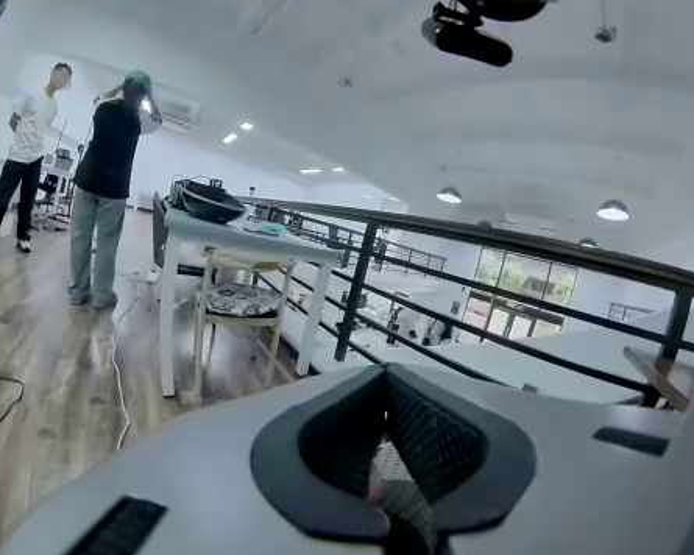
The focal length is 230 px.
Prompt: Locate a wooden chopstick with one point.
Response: I can't tell, because I don't see any wooden chopstick.

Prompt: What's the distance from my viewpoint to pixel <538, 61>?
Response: ~163 centimeters

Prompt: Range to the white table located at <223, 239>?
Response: ~85 centimeters

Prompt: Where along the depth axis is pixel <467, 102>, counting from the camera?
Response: ~296 centimeters

